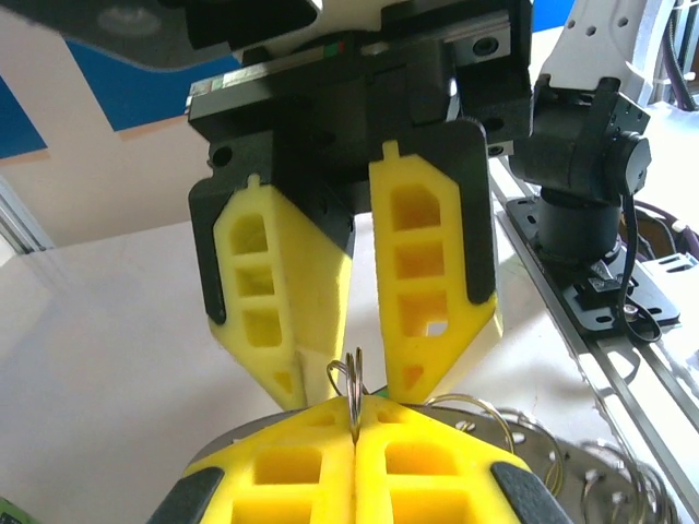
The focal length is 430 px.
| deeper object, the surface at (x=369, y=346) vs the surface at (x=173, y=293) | The surface at (x=173, y=293) |
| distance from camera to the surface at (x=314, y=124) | 5 inches |
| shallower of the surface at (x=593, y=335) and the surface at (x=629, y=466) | The surface at (x=629, y=466) |
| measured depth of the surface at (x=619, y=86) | 11 inches |
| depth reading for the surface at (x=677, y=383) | 11 inches |
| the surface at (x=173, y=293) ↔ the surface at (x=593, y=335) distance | 16 inches |
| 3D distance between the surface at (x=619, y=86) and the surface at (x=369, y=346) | 10 inches |
